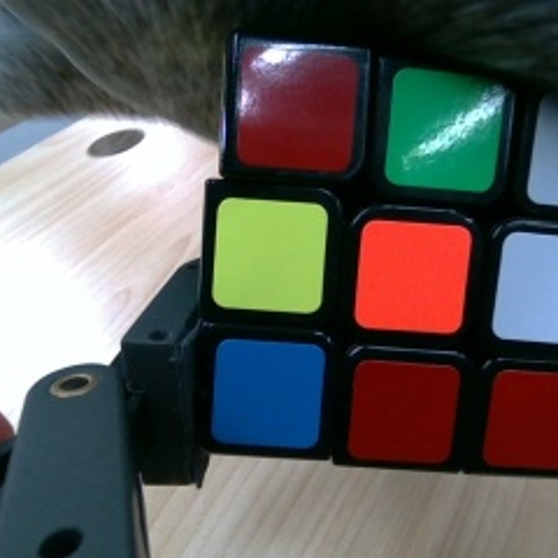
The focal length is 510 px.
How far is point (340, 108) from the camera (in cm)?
7.3
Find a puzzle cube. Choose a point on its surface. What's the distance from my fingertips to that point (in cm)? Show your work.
Where the fingertips would meet: pixel (374, 287), depth ~ 11.2 cm
Puzzle cube: pixel (412, 268), depth ~ 7.6 cm
Ahead = object depth - fingertip depth = 7.6 - 11.2 = -3.6 cm
Right of the fingertips ~ 0.3 cm
Down from the fingertips ~ -0.4 cm
Total distance = sqrt(ahead**2 + right**2 + down**2) = sqrt((-3.6)**2 + 0.3**2 + (-0.4)**2) = 3.6 cm
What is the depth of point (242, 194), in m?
0.075
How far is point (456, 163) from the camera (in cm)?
7.4
